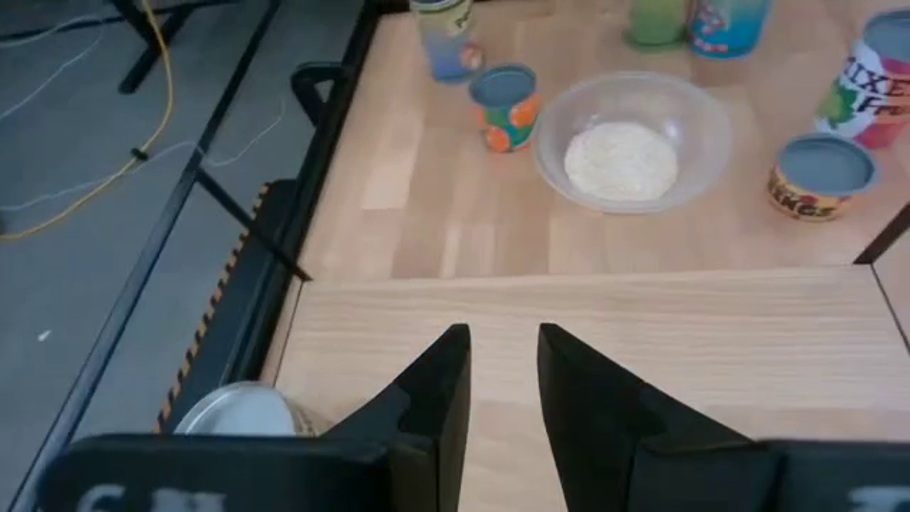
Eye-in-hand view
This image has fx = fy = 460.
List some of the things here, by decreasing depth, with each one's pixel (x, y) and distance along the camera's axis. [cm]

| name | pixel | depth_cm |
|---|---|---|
| short tin can | [450, 47] | 50.3 |
| short tin can | [718, 29] | 45.1 |
| short tin can | [506, 100] | 42.5 |
| white rice | [607, 161] | 41.8 |
| clear plastic bowl | [698, 127] | 38.8 |
| short tin can | [869, 103] | 35.3 |
| short tin can | [815, 177] | 34.8 |
| short tin can | [246, 407] | 22.6 |

